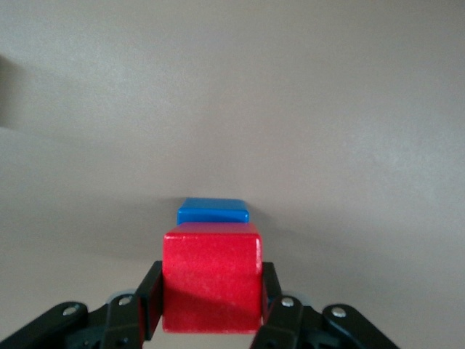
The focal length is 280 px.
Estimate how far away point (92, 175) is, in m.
0.234
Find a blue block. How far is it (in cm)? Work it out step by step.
Position in the image: (196, 209)
Edge pixels: (178, 211), (246, 209)
Span in pixels = √((246 - 178)² + (211 - 209)²) = 68 px
Physical span ≈ 4.9 cm
Distance = focal length × physical span / span in pixels = 280 × 4.9 / 68 = 20.2 cm
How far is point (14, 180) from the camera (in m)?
0.231
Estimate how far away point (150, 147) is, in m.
0.235
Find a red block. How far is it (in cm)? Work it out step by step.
Position in the image: (212, 259)
Edge pixels: (163, 277), (261, 277)
Span in pixels = 261 - 163 = 98 px
Physical span ≈ 5.0 cm
Distance = focal length × physical span / span in pixels = 280 × 5.0 / 98 = 14.3 cm
